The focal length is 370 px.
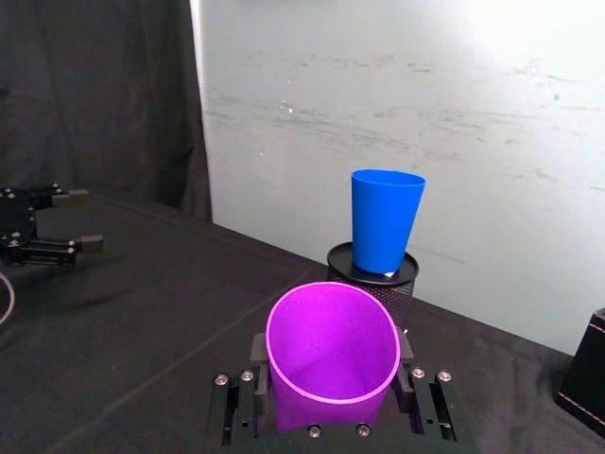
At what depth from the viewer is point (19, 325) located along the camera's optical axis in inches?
14.82

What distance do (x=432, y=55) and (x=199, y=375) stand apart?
607 millimetres

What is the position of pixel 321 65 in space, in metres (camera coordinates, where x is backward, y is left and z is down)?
(-0.762, -0.041, -0.333)

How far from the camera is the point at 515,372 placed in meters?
0.357

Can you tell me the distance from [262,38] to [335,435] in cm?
88.5

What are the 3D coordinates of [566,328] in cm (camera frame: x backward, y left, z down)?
(-61.8, -44.4, 16.9)

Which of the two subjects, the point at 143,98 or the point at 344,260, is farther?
the point at 143,98

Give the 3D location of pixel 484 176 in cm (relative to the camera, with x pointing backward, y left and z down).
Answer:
(-63.0, -31.0, -8.7)

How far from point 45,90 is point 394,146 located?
688mm

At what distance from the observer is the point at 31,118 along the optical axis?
0.717m

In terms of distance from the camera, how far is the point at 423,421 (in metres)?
0.123

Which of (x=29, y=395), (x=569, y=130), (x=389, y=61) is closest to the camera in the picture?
(x=29, y=395)

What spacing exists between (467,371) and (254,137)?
735 millimetres

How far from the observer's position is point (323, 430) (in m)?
0.102

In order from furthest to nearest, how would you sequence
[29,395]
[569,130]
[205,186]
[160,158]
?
[205,186], [160,158], [569,130], [29,395]

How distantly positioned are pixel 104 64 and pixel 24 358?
0.668 metres

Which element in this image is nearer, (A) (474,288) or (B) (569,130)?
(B) (569,130)

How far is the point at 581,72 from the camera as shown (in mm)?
516

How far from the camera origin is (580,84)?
0.520 metres

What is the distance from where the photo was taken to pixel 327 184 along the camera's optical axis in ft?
2.734

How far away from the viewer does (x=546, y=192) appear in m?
0.580

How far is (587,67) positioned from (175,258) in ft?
2.086
